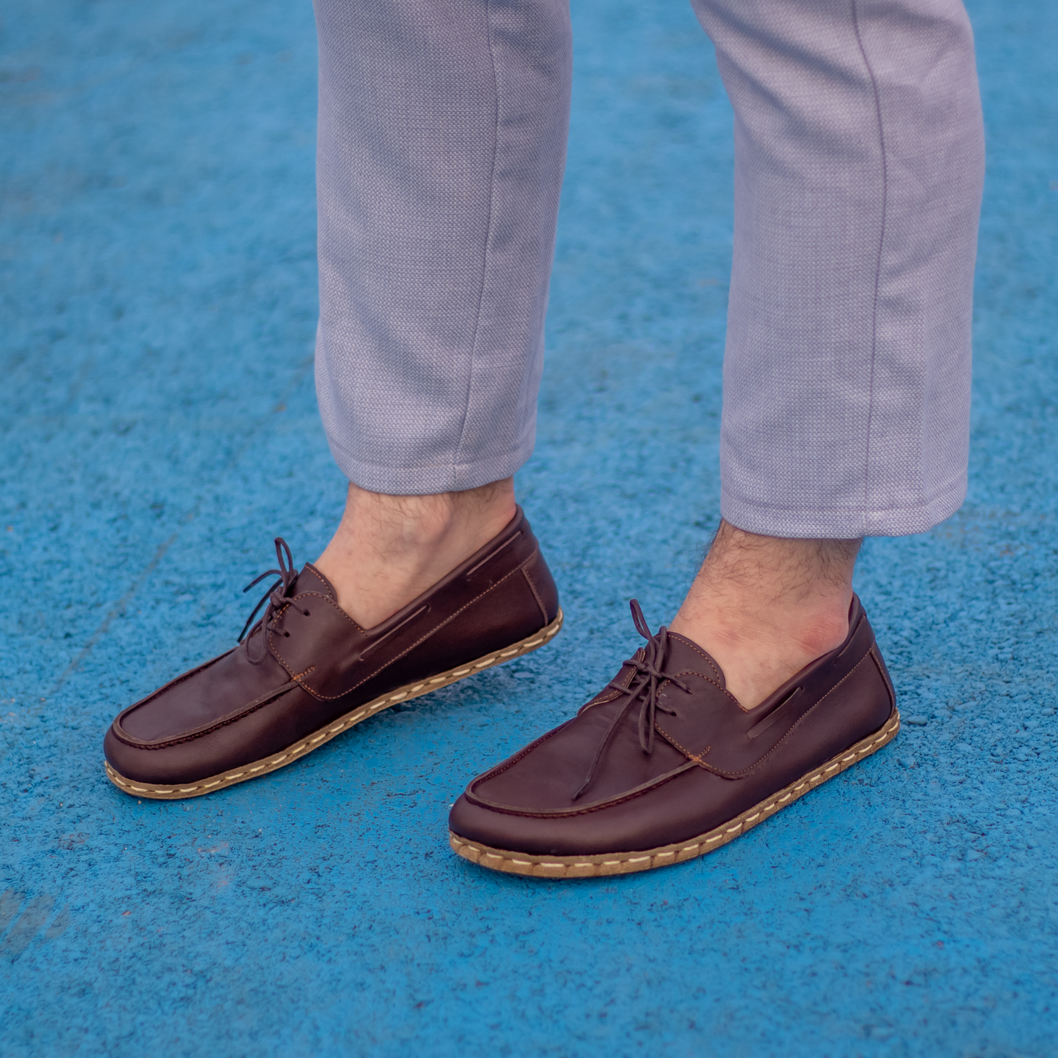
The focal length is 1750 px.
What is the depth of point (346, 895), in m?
0.93
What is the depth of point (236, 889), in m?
0.93
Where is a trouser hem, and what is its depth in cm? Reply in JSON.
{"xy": [841, 518], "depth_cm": 91.1}
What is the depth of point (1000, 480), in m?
1.26
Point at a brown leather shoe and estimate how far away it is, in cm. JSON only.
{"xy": [329, 670], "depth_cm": 100.6}
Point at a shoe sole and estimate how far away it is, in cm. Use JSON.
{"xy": [334, 724], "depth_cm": 102.4}
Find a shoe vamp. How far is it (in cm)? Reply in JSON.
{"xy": [572, 765], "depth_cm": 93.3}
